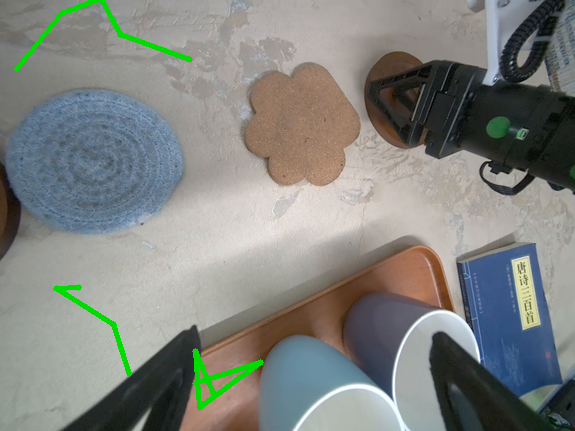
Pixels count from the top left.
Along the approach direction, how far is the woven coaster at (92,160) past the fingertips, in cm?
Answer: 12.0 centimeters
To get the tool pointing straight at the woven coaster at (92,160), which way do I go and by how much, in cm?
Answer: left by 16.6 centimeters, up by 3.6 centimeters
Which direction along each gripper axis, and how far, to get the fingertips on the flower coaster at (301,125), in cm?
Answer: left by 0.9 centimeters, up by 4.8 centimeters, forward by 19.4 centimeters
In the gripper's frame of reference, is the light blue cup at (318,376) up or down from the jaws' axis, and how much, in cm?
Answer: down by 6.4 centimeters
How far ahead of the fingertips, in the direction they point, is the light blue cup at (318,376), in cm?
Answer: 2.7 centimeters
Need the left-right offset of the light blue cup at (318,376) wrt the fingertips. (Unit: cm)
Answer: right by 0.4 centimeters
